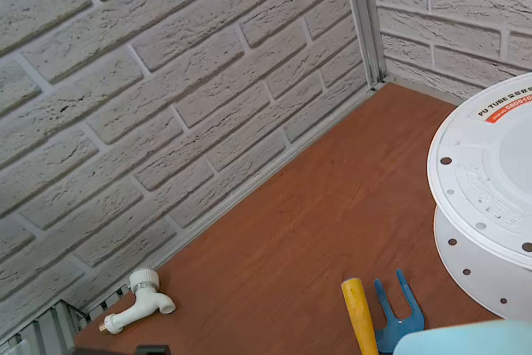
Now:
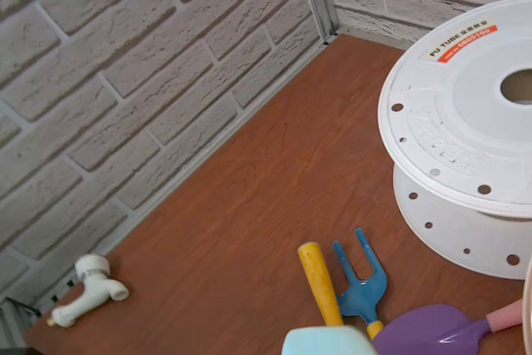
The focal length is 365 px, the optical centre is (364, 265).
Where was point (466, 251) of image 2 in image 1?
[502, 300]
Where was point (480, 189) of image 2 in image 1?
[525, 246]
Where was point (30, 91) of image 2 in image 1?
[111, 118]
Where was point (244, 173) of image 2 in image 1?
[291, 204]
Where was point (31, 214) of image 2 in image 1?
[95, 226]
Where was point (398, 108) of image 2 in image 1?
[446, 161]
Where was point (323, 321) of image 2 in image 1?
[361, 354]
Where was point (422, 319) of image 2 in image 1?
out of view
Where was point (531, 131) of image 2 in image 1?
out of view
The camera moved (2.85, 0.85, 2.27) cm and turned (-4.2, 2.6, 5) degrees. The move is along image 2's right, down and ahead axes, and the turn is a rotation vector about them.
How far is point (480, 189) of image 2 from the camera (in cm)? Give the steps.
Same point in image 1: (525, 246)
Lens distortion: small
Without the rotation = (525, 246) rotated by (4.2, -2.6, -5) degrees = (503, 207)
Shift in x = 503 - 480 = 23 px
Pixels from centre = 503 - 364 = 139 px
Depth = (focal length * move right - pixels from centre * move ahead) / shift = (365 * 2.85 - 139 * 2.27) / 23 = (1040.25 - 315.53) / 23 = 724.72 / 23 = 31.5 cm
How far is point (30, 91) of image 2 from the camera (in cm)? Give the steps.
Same point in image 1: (111, 118)
Lens distortion: small, but non-square pixels can throw off triangulation
Estimated depth: about 47.8 cm
